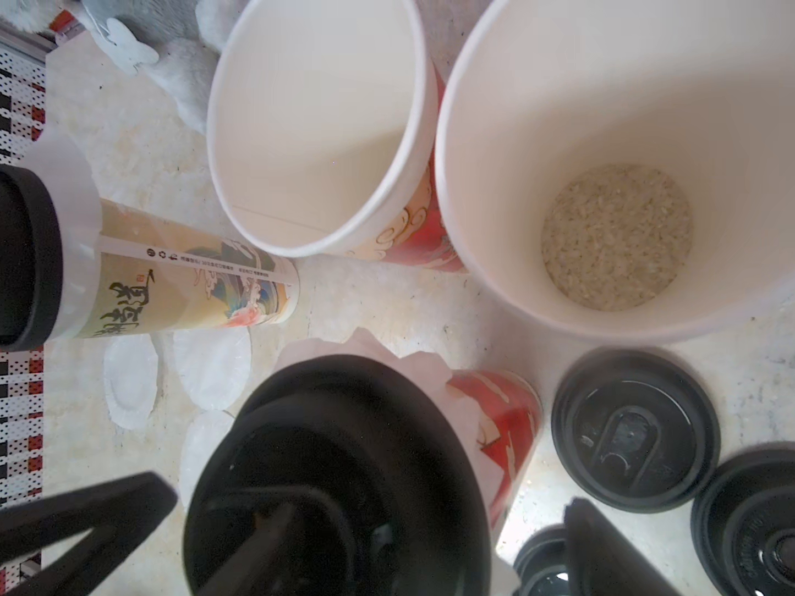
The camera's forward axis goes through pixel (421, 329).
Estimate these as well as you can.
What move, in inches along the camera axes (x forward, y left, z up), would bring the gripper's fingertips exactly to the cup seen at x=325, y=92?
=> (2.5, 1.8, 5.7)
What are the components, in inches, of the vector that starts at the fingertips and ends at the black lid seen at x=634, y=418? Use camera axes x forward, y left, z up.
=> (4.6, -4.6, 0.0)
